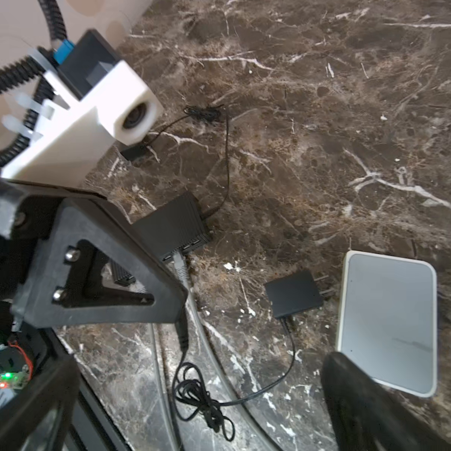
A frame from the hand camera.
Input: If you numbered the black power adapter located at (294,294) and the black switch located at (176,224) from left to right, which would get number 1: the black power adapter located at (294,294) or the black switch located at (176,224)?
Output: the black switch
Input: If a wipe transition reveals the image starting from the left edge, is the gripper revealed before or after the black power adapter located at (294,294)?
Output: before
